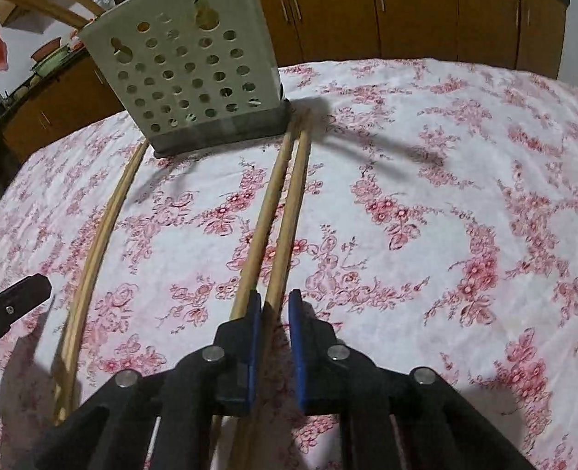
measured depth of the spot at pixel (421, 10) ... 87.0 cm
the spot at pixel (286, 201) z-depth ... 17.0 cm
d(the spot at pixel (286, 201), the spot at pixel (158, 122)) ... 13.8 cm
